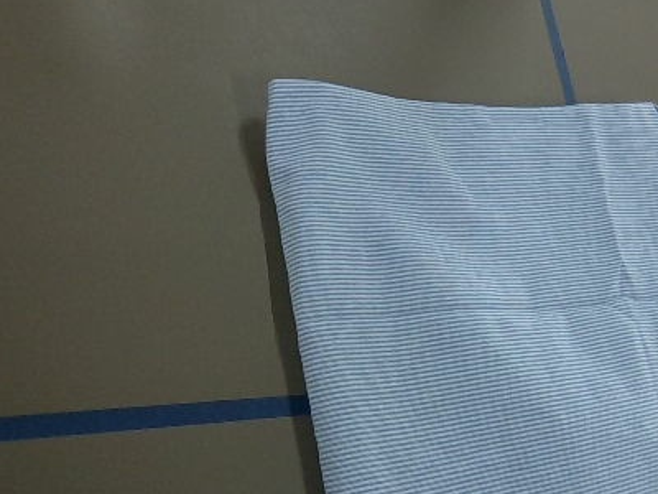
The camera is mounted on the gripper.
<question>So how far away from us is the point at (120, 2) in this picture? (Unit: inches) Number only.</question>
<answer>16.5</answer>
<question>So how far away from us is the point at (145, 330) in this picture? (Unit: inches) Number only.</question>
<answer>14.3</answer>
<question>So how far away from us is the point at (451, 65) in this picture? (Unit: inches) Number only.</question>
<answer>19.7</answer>
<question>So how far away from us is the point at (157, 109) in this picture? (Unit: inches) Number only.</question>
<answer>15.9</answer>
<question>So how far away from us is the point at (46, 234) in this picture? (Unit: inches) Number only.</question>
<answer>14.2</answer>
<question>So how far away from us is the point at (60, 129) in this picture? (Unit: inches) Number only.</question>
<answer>15.0</answer>
